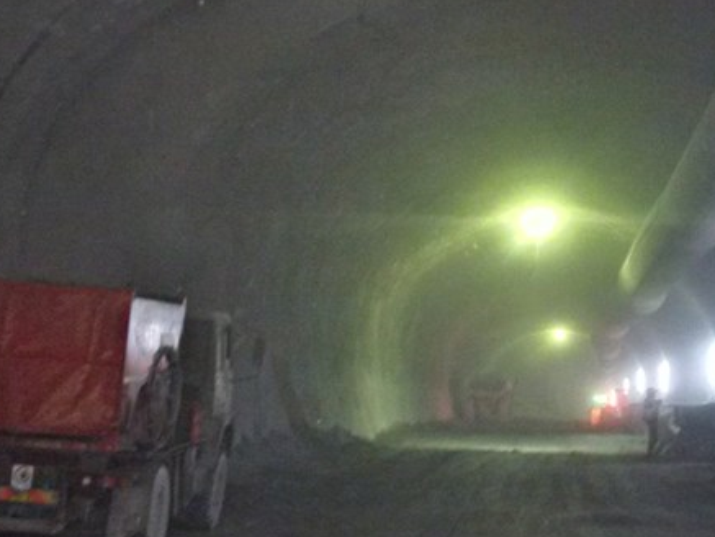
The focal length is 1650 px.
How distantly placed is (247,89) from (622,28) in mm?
4774

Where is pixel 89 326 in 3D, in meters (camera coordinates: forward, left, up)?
(15.52, 2.46, -0.53)

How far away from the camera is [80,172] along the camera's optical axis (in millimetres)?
19641

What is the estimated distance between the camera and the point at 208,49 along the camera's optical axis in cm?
1916

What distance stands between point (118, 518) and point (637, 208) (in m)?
21.6

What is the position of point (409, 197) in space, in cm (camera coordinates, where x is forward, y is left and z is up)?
(3189, -101, 137)

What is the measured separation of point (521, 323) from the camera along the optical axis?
61.3 meters

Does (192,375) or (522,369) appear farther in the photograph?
(522,369)

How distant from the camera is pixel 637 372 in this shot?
2574 inches

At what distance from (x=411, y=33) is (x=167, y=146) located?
11.2 ft

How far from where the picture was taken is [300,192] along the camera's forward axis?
2693cm

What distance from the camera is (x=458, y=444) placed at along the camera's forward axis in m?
42.3

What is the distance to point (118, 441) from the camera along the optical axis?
50.5ft

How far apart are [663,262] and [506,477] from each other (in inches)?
325

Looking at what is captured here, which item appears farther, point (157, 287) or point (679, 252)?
point (679, 252)

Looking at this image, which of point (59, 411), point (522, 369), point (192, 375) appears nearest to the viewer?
point (59, 411)

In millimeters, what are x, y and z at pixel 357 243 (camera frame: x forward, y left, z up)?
(33891, -6, 520)

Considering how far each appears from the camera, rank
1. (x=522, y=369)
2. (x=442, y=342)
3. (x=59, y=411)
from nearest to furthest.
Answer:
(x=59, y=411), (x=442, y=342), (x=522, y=369)

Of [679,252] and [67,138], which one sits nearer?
[67,138]

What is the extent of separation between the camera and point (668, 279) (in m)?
37.3

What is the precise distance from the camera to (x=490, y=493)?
24.0 meters

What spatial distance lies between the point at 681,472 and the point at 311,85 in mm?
12634

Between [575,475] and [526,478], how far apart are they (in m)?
1.64
